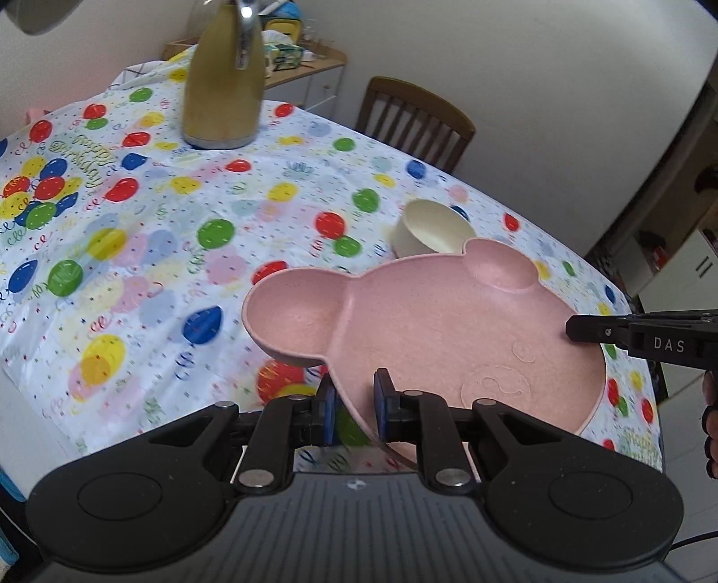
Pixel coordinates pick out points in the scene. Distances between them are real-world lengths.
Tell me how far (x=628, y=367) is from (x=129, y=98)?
1028 millimetres

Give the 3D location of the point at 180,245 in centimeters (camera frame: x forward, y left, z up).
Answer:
(33.4, 19.3, 5.9)

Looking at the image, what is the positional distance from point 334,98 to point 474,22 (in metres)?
0.603

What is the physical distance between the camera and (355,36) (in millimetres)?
946

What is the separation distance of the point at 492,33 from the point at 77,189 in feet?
4.011

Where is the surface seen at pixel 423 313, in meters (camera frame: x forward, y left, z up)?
(0.195, -0.040, -0.009)

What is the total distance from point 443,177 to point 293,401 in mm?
579

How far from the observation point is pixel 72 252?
25.9 centimetres

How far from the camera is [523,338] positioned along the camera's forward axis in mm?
199

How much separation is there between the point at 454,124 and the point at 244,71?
2.683ft

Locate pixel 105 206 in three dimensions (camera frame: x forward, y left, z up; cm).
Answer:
(31.9, 30.8, 11.4)

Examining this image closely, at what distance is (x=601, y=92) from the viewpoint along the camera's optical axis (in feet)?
2.533

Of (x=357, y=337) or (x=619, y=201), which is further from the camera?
(x=619, y=201)

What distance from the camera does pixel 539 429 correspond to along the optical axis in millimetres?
75

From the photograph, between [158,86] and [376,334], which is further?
[158,86]

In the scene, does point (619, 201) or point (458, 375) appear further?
point (619, 201)

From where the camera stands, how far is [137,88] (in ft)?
1.451

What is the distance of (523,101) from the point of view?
929 mm

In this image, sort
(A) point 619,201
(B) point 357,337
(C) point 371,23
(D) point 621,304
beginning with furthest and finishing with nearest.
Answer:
(A) point 619,201
(C) point 371,23
(D) point 621,304
(B) point 357,337

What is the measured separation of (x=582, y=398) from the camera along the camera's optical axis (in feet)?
0.528

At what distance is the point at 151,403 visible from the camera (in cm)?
21.9

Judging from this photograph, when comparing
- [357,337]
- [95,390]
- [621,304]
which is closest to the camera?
[357,337]

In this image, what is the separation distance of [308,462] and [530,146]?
49.58 inches
